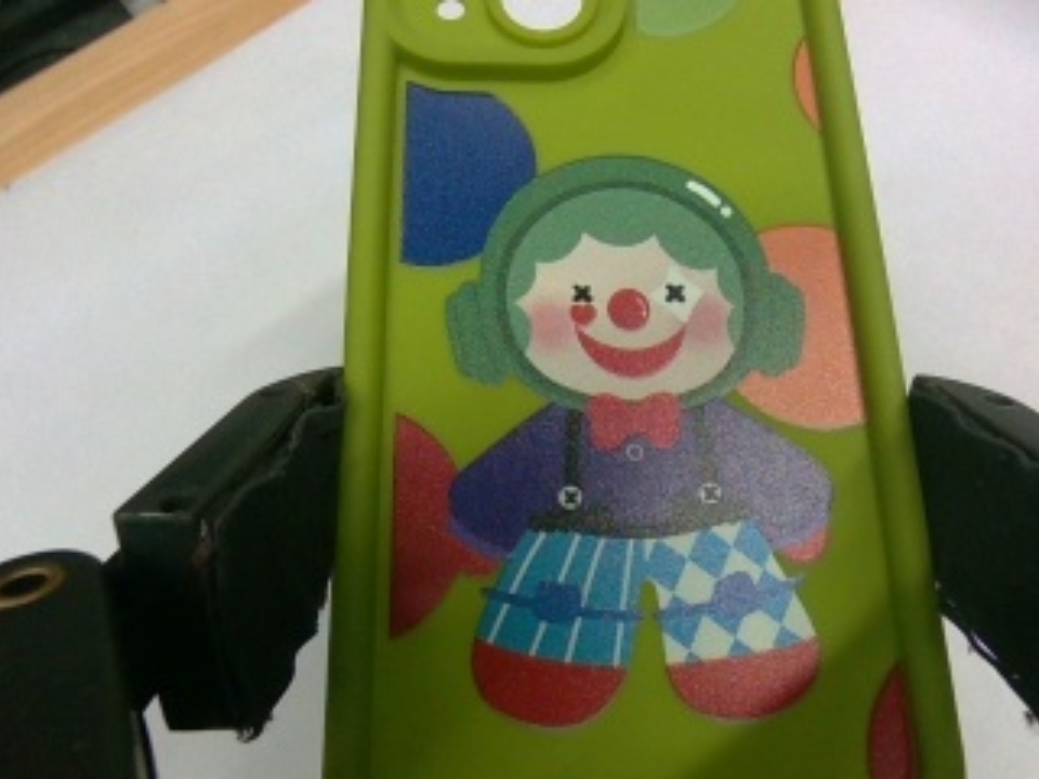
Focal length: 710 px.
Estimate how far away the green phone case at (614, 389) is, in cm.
8.6
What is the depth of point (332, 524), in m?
0.08
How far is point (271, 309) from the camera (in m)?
0.23
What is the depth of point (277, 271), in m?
0.24
